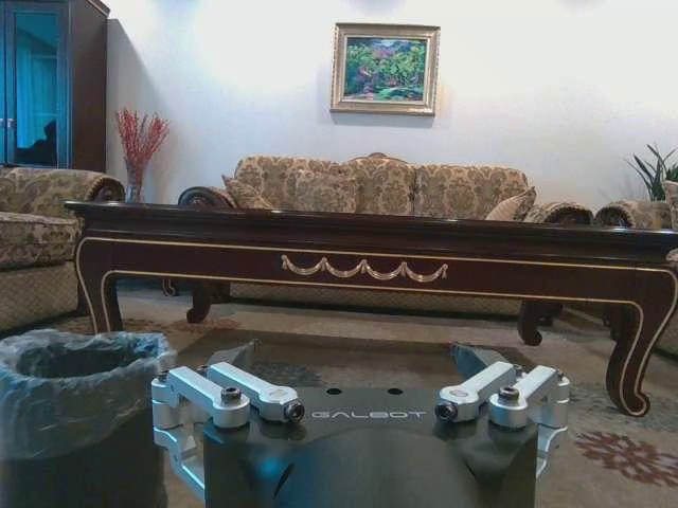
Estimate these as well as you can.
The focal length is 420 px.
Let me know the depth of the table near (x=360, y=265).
Approximately 115.0 centimeters.
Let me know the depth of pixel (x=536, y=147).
Approximately 309.9 centimeters.
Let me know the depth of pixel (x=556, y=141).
Approximately 308.4 centimeters.
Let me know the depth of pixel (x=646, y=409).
Approximately 113.0 centimeters.
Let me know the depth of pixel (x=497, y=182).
Approximately 282.8 centimeters.
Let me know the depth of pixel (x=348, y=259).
Approximately 115.1 centimeters.
